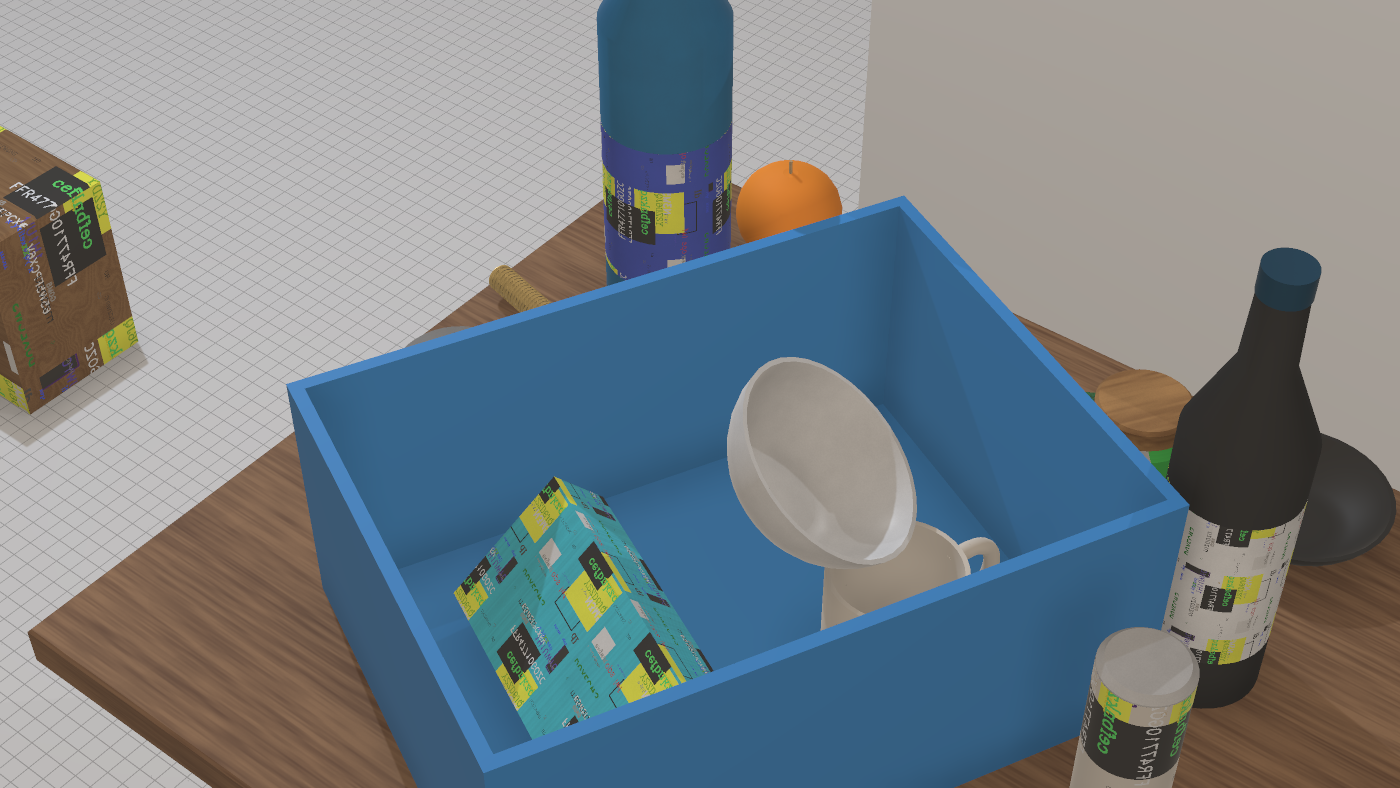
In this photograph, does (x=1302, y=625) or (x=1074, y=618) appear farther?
(x=1302, y=625)

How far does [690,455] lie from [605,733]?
37.7 centimetres

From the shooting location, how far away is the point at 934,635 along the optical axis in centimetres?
107.2

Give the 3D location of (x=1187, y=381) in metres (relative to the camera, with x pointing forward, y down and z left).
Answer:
(1.829, -0.011, -0.427)

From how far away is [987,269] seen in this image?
190.8 cm

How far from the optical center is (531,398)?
1255 mm

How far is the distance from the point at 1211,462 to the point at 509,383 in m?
0.409

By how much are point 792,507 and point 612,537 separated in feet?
0.345

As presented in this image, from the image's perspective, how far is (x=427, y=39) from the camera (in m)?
3.341

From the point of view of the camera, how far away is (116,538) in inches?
99.67

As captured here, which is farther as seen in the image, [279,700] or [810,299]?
[810,299]

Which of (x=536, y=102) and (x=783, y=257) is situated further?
(x=536, y=102)

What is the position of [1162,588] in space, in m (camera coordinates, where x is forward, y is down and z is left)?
(1.144, 0.106, -0.253)

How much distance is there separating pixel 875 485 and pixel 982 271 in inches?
28.77

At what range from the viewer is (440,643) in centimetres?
125.1

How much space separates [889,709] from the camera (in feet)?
3.597

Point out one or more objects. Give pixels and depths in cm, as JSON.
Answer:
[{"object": "bottle", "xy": [1245, 484], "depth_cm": 109.5}, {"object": "box", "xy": [574, 614], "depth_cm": 117.0}]

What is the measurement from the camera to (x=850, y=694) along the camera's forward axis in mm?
1071
